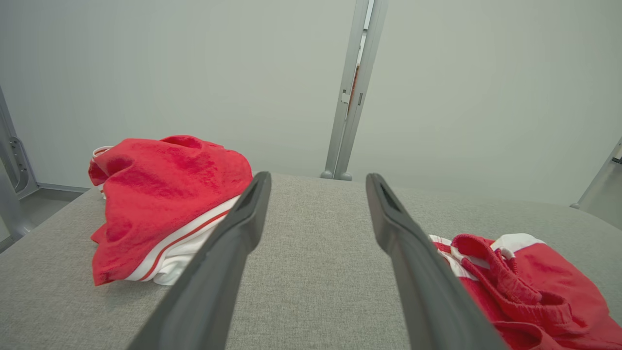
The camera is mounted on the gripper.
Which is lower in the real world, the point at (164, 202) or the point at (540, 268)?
point at (540, 268)
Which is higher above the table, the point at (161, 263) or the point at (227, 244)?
point at (227, 244)
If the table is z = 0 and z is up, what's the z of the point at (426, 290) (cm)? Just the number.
16.6
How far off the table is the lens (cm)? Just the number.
21.7
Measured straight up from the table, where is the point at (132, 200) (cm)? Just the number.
7.5
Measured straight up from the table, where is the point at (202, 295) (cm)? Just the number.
16.1
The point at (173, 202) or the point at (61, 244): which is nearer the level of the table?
point at (61, 244)
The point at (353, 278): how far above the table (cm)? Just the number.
0.0
